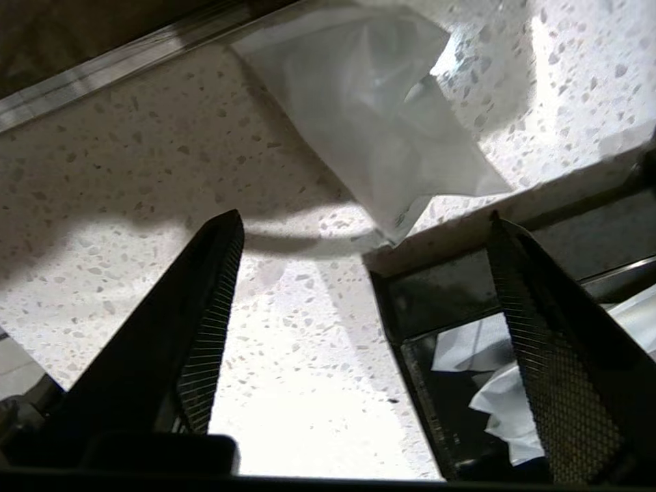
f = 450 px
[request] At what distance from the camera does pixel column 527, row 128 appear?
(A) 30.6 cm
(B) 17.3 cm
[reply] B
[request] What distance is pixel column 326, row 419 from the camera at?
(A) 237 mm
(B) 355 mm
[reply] A
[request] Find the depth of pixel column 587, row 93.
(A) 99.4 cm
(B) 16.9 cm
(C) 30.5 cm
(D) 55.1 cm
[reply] B
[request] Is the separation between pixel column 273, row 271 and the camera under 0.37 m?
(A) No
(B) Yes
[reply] B
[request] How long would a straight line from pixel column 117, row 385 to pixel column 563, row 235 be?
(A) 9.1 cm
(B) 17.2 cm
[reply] B
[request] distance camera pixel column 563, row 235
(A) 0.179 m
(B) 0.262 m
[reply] A
